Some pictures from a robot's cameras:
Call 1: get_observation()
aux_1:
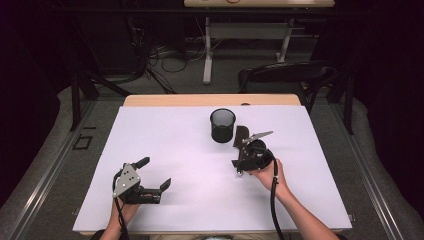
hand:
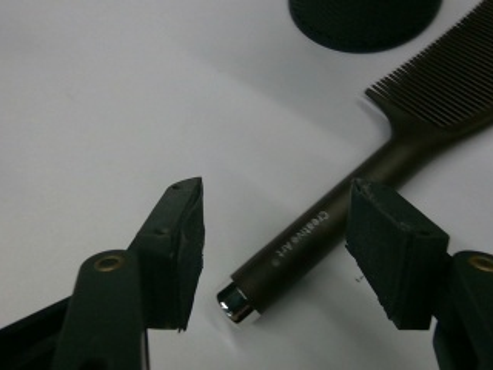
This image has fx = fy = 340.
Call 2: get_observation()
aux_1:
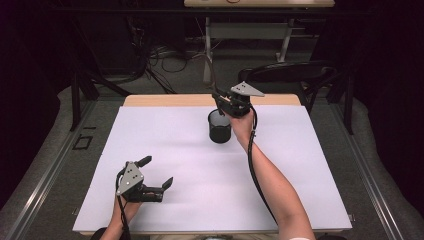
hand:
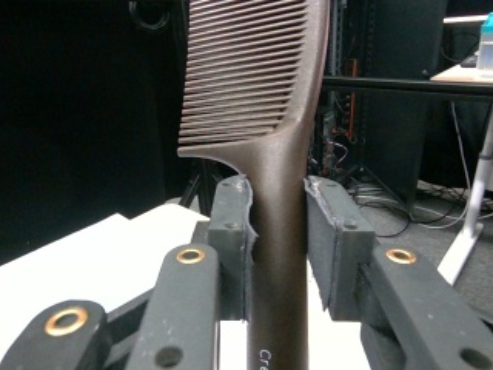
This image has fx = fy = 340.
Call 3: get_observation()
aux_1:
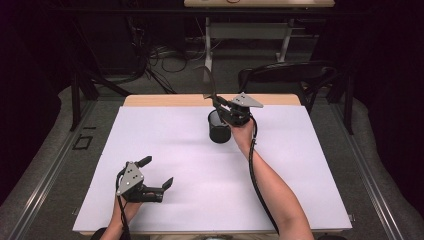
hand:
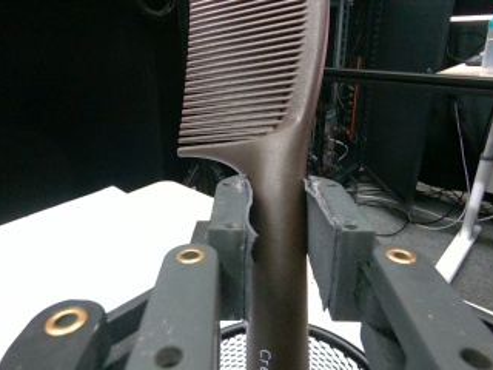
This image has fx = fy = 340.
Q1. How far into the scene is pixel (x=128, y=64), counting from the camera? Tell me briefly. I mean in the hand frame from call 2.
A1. Estimated at 1.24 m.

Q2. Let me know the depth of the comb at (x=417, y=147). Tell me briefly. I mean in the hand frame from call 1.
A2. Around 0.14 m.

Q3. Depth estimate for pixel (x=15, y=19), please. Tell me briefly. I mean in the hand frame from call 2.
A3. It's roughly 0.92 m from the lens.

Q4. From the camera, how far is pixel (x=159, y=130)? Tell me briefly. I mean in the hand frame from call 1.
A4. Somewhere near 0.18 m.

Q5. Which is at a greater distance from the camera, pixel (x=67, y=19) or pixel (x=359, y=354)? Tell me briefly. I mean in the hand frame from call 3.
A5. Pixel (x=67, y=19) is deeper.

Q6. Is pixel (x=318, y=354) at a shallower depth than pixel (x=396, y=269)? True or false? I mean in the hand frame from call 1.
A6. false

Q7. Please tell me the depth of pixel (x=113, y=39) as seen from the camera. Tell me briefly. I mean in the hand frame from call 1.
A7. The camera is 0.21 m from pixel (x=113, y=39).

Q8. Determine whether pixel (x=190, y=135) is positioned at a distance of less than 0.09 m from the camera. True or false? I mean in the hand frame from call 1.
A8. false

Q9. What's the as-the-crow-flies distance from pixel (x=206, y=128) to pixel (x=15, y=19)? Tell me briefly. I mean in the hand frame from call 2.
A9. Approximately 1.12 m.

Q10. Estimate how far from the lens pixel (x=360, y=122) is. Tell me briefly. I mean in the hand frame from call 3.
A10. 1.79 m, roughly.

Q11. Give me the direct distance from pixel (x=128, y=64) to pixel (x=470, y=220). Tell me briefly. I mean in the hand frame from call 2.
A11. Straight line: 1.47 m.

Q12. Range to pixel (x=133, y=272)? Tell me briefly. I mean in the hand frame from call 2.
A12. Roughly 0.39 m from the viewpoint.

